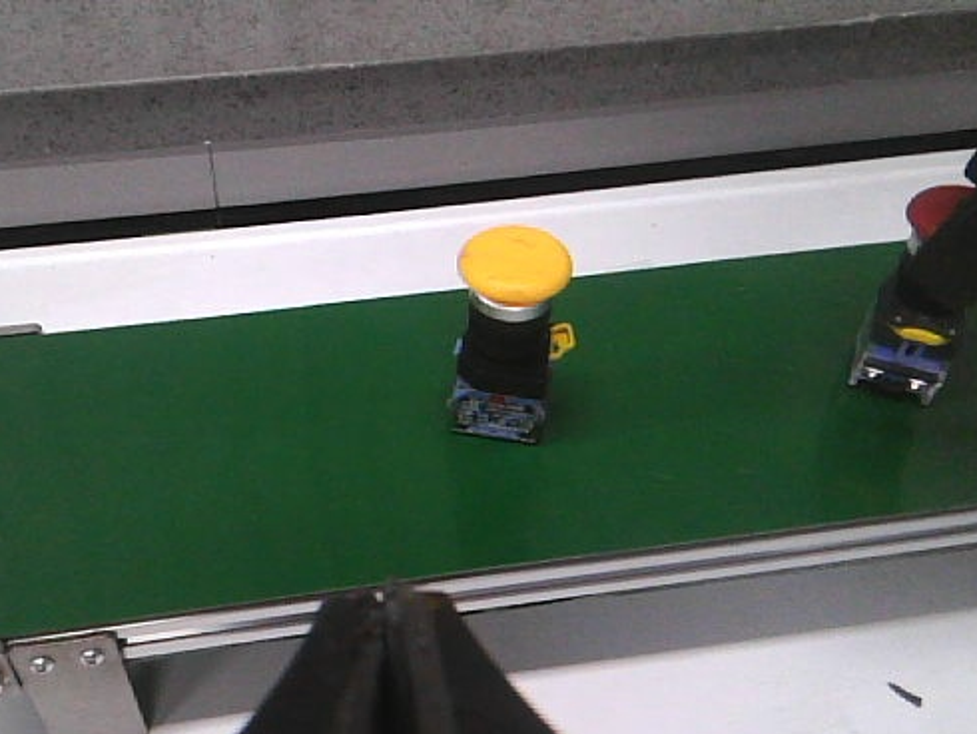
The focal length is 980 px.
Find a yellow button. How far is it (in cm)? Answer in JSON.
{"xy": [511, 264], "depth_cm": 32.6}
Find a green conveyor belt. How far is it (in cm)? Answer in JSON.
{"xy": [72, 479], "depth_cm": 35.5}
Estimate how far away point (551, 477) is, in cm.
35.3
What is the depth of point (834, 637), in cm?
38.7
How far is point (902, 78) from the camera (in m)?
0.570
